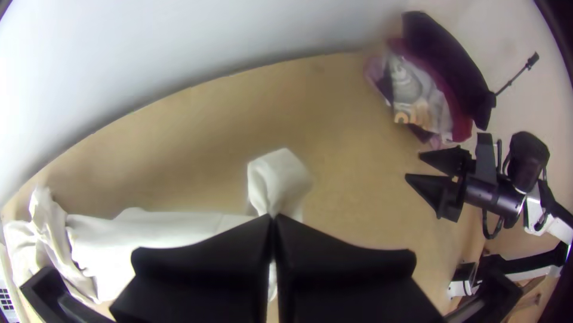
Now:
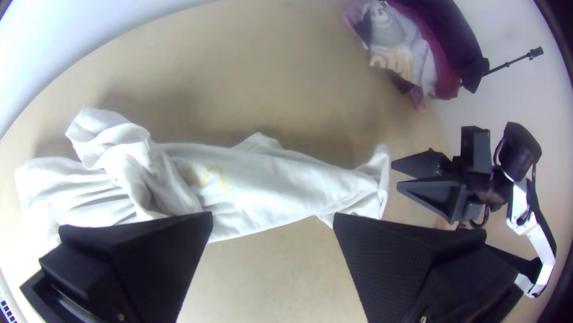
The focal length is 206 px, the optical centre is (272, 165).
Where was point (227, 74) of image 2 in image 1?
[277, 144]
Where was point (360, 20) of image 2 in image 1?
[381, 77]
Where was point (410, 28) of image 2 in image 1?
[426, 80]
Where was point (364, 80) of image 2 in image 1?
[391, 137]
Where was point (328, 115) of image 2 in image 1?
[365, 176]
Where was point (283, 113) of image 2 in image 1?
[329, 179]
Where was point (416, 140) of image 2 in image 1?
hidden
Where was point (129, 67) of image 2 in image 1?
[179, 133]
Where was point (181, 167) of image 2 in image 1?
hidden
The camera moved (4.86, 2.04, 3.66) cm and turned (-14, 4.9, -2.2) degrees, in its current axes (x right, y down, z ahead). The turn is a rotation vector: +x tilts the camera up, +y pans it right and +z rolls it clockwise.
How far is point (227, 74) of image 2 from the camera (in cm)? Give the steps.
Match in image 1: (277, 144)
Lens distortion: too large to triangulate
Depth ≈ 27.4 cm
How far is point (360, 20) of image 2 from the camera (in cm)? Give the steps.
Match in image 1: (381, 77)
Lens distortion: too large to triangulate
Depth ≈ 35.5 cm
